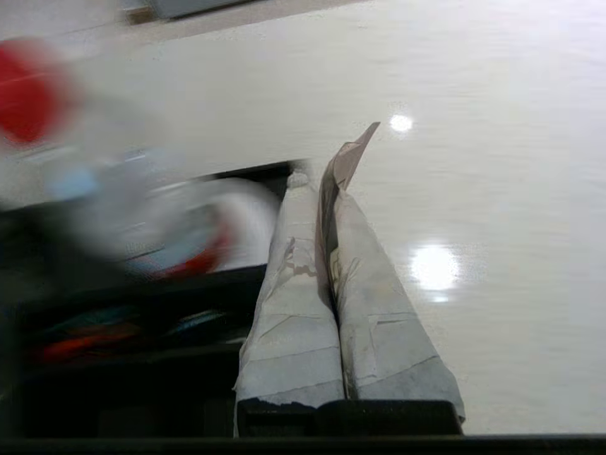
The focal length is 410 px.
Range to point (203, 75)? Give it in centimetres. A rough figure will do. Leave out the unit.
40
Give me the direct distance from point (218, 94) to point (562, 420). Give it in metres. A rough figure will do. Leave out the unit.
0.36
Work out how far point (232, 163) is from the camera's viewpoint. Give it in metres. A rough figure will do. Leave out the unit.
0.35
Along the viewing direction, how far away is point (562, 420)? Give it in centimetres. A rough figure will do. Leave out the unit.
25
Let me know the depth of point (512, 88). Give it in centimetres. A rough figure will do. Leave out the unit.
34
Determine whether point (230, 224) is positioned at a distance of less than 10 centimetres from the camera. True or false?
false
